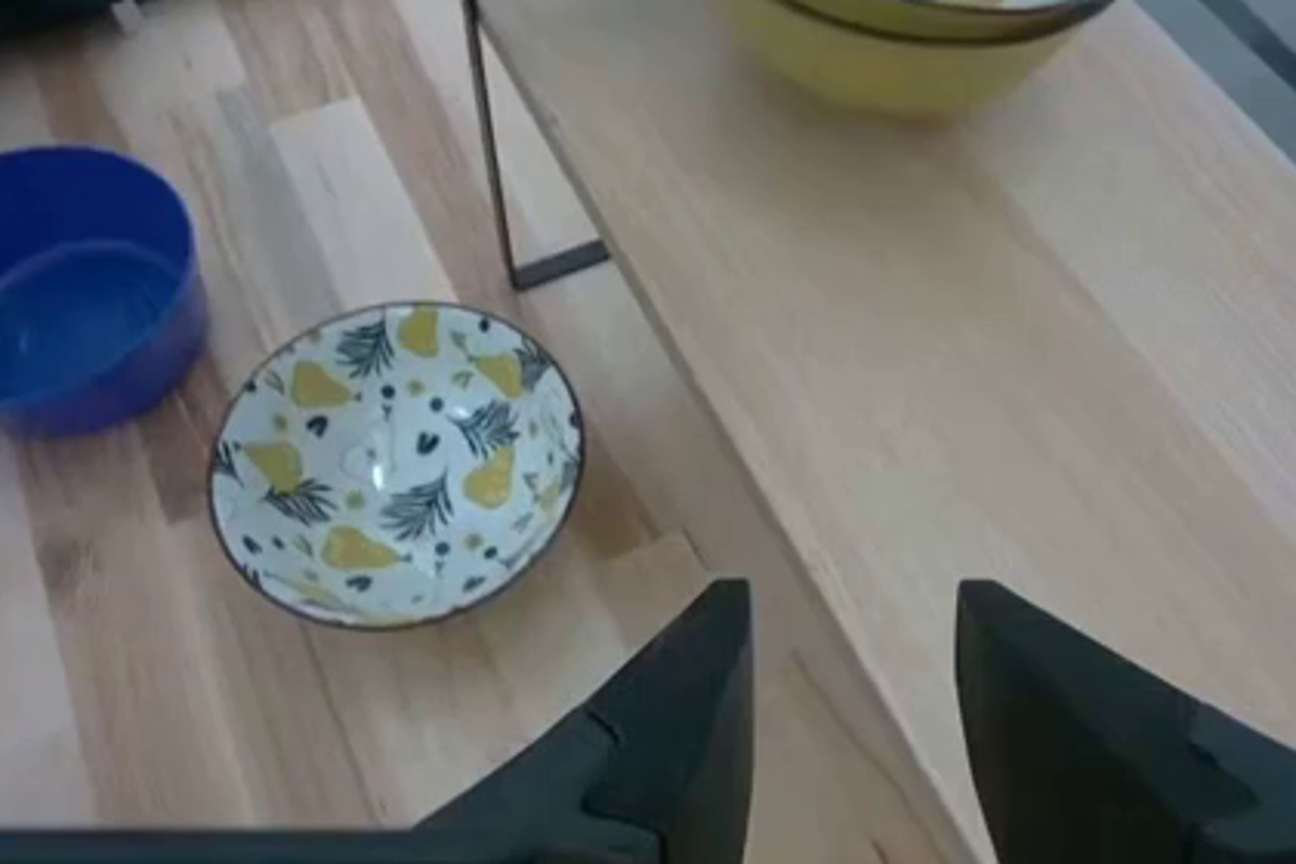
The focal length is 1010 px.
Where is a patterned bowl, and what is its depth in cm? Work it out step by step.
Position in the image: (396, 464)
Edges: (396, 303), (396, 624)
Size in pixels = 624 − 303 = 321 px
Real size ≈ 11.2 cm
Depth = focal length × real size / size in pixels = 1010 × 11.2 / 321 = 35.2 cm
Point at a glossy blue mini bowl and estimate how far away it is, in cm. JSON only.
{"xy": [20, 310], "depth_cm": 40.2}
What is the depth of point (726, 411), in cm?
24.0
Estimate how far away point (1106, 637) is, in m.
0.219
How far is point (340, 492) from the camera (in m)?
0.362
